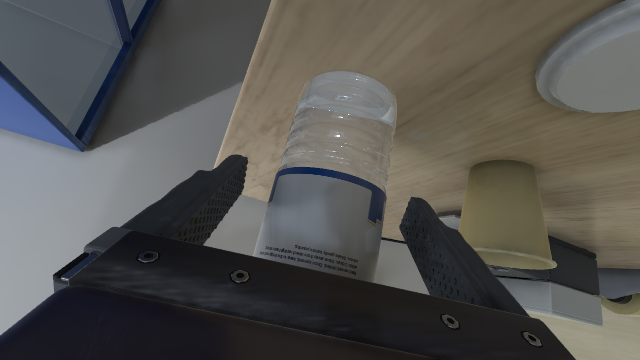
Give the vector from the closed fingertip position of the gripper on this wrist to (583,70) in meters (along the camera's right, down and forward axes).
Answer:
(0.113, -0.058, -0.056)

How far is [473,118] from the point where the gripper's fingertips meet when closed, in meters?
0.109

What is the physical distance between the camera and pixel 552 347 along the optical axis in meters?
0.069

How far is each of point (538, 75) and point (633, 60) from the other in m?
0.032

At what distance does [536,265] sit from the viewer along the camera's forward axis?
23.3 centimetres

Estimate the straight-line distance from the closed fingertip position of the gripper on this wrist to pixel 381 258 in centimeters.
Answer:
58.9

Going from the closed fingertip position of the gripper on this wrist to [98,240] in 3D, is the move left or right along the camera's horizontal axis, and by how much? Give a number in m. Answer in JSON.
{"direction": "left", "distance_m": 0.064}

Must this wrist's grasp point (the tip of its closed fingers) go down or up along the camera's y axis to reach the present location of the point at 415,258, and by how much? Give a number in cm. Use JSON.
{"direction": "down", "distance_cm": 3.3}

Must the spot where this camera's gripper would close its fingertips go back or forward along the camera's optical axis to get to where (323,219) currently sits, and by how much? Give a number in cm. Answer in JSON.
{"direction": "back", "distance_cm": 5.5}

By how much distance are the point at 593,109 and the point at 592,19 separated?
56 mm

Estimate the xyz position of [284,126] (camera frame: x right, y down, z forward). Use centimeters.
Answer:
(-3.2, -4.8, 25.8)

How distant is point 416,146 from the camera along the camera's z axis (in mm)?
242

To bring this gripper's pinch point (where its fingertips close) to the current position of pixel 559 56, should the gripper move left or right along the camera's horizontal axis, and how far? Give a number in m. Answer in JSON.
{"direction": "right", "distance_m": 0.104}

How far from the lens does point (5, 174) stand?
0.467m

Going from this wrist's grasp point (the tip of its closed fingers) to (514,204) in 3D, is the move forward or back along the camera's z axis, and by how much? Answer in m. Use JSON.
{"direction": "forward", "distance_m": 0.029}

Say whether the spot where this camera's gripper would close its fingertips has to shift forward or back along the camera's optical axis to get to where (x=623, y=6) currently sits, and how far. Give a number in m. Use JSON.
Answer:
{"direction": "back", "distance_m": 0.078}

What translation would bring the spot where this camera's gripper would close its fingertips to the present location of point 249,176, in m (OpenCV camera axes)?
(-0.109, -0.014, 0.247)

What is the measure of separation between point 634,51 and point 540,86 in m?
0.035

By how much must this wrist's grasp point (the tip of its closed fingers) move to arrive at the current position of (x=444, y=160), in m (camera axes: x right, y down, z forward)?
(0.106, -0.026, 0.070)

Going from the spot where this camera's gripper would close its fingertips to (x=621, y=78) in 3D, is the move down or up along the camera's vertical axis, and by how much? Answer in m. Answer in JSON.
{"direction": "up", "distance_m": 0.054}
